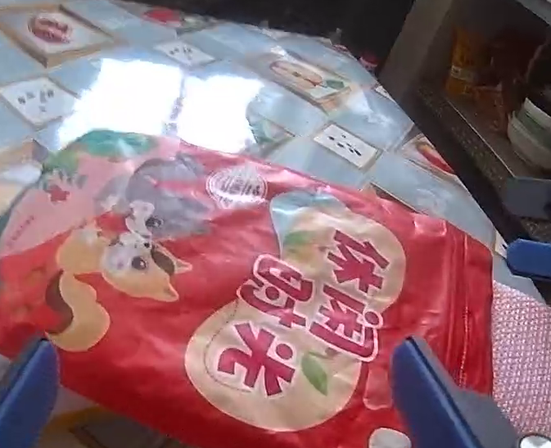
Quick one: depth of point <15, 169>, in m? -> 0.297
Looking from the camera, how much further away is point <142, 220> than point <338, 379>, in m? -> 0.029
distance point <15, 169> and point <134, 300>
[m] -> 0.193
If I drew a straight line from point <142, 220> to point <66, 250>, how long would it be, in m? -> 0.031
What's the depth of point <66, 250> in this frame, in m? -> 0.170
